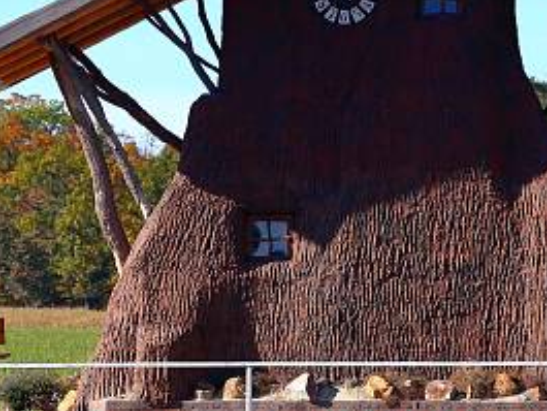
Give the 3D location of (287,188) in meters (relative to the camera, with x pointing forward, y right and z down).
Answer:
(34.14, 0.18, -0.21)

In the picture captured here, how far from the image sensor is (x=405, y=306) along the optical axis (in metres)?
33.8

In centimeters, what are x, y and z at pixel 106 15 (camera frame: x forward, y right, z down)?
(3505, -217, -246)

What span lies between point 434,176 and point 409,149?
1.54 feet

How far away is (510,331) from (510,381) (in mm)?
957

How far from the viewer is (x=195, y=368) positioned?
3345cm

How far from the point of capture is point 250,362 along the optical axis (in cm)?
3326

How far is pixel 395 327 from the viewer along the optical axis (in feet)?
111

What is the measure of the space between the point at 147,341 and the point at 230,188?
221 cm

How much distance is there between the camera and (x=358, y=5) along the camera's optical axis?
34.6 meters

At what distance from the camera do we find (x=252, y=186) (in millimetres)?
34093

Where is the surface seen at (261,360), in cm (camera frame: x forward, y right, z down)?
(3373, -15, 193)

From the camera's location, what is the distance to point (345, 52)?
113 feet

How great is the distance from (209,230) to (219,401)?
2275 millimetres

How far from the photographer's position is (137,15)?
36034mm

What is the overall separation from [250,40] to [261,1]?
52 centimetres

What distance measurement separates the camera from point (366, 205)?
3405cm

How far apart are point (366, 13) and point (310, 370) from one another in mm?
4673
